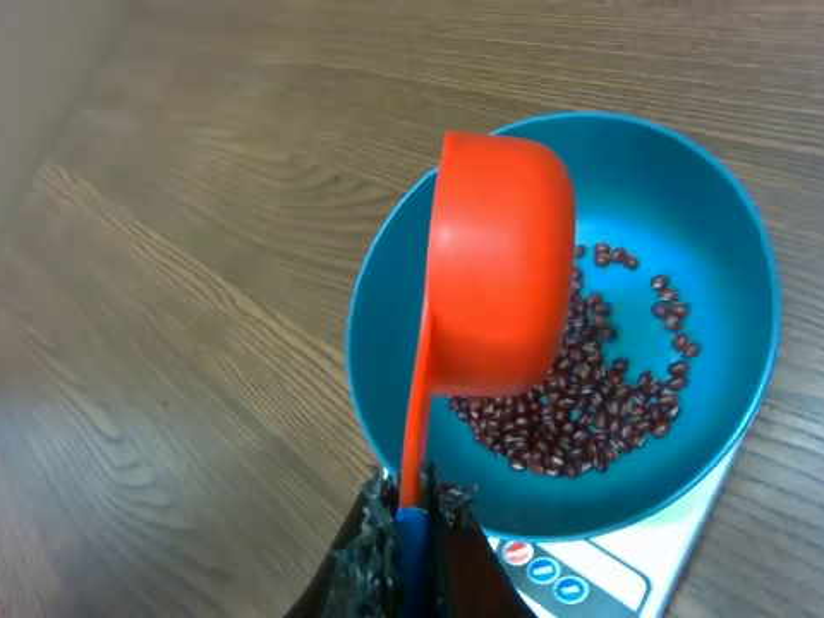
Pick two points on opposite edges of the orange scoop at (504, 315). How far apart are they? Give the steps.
Physical span ≈ 3.0 cm
Edges: (425, 306), (563, 322)
Span in the image = √((563 - 425)² + (322 - 306)²) = 139 px
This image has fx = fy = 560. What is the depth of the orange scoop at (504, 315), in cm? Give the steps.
Depth = focal length · physical span / span in the image = 560 · 3.0 / 139 = 12.1 cm
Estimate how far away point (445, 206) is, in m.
0.12
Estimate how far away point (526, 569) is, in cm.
26.1
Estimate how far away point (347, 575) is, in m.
0.06
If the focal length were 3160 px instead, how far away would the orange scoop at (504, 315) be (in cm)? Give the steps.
Depth = focal length · physical span / span in the image = 3160 · 3.0 / 139 = 68.2 cm
